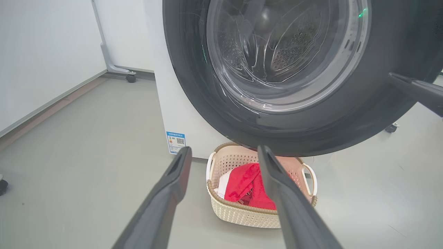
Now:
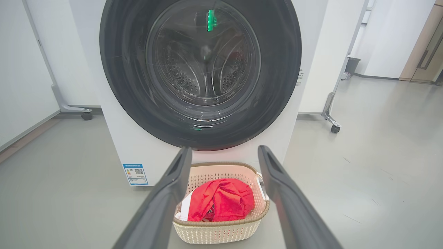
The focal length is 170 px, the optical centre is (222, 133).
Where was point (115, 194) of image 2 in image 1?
[156, 159]
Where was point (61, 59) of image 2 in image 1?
[111, 17]
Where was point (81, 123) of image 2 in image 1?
[126, 85]
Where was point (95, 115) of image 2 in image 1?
[138, 78]
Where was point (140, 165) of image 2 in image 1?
[183, 135]
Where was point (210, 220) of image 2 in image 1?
[246, 203]
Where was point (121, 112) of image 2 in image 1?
[171, 79]
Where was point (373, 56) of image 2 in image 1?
out of view
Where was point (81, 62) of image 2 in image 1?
[130, 22]
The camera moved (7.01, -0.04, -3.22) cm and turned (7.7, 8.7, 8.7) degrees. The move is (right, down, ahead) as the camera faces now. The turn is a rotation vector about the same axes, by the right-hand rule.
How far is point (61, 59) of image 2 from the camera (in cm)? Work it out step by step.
Match in image 1: (111, 17)
Lens distortion: too large to triangulate
Depth by eye: about 89.8 cm
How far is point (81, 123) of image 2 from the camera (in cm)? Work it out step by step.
Match in image 1: (126, 85)
Lens distortion: too large to triangulate
Depth by eye: about 92.7 cm
